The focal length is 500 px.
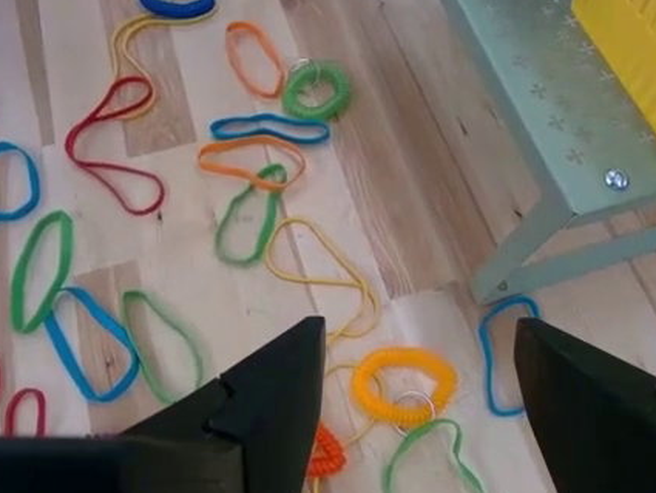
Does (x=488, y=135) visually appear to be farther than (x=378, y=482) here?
Yes

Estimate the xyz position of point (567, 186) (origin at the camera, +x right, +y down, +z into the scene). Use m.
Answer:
(0.088, -0.022, 0.176)

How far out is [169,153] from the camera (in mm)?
349

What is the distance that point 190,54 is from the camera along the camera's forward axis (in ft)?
1.26

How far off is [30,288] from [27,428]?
0.264ft

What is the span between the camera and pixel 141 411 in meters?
0.28

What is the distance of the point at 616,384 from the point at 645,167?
14.3 cm

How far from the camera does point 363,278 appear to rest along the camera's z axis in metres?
0.31

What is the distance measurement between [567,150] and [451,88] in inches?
8.01

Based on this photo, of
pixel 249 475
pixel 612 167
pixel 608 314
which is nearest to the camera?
pixel 249 475

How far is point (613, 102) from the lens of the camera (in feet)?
0.62

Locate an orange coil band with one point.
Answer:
(402, 387)

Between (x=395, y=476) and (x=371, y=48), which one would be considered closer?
(x=395, y=476)

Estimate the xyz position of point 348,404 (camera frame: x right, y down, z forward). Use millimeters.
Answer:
(12, 88, 279)

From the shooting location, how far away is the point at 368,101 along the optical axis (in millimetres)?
365

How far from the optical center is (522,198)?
1.081ft

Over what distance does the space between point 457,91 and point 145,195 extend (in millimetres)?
231

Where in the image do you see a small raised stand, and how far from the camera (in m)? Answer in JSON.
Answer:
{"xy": [574, 155], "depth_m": 0.182}

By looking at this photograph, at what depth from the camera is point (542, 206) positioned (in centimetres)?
19.2
